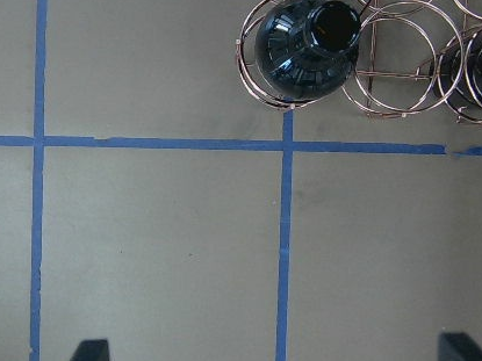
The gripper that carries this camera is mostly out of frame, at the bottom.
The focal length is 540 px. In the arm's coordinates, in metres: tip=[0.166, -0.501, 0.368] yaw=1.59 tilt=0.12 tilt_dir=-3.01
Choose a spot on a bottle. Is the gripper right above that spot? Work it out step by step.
Bottle: pixel (309, 34)
Where the gripper would land: (249, 221)
Offset right in the image ≈ 0.028 m
Offset up in the image ≈ 0.121 m
Image right, in the arm's axes = (cos(yaw), sin(yaw)) = (cos(1.59), sin(1.59)) = (-0.019, 1.000)
Image up, in the arm's axes = (-sin(yaw), cos(yaw)) = (-1.000, -0.019)
Move = offset right × image right + offset up × image up = 0.028 × (-0.019, 1.000) + 0.121 × (-1.000, -0.019) = (-0.122, 0.026) m
Goal = tip + move = (0.166, -0.501) + (-0.122, 0.026) = (0.044, -0.475) m
Length of the move = √((-0.122)² + 0.026²) = 0.125 m
Lined up (within 0.02 m)? 0.125 ≥ 0.02, so no
